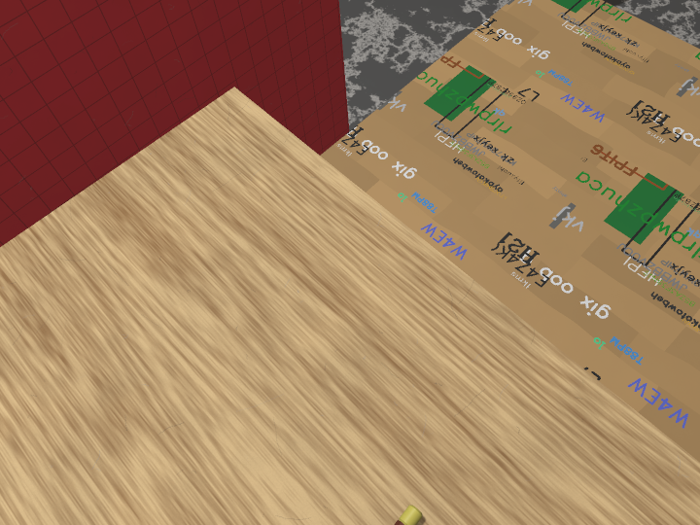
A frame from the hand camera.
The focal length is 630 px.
Distance of the spot at pixel (62, 143) from camera < 30cm?
Answer:
No
Which one is closer to the lens, the spot at pixel (436, 294) or the spot at pixel (307, 10), in this image?
Answer:
spot at pixel (436, 294)
Tell me how far into the scene the spot at pixel (661, 140) sits, measured from the camera. Use cm. Just the number.
Answer:
46
